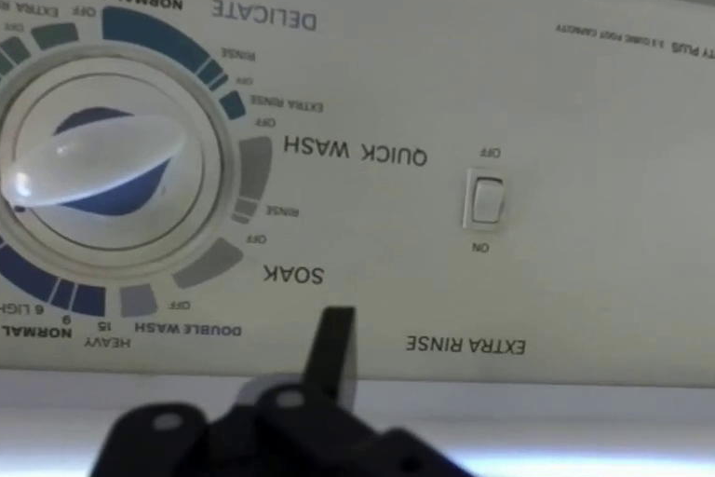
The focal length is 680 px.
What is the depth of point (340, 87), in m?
0.22
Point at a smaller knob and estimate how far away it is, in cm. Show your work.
Pixel: (107, 151)
Edge pixels: (0, 186), (186, 131)
Size in the image = sqrt((186 - 0)^2 + (186 - 131)^2) = 194 px
True size: about 4.9 cm
Depth = focal length * true size / size in the image = 680 * 4.9 / 194 = 17.2 cm
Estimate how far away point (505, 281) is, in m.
0.24
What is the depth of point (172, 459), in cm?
9.8
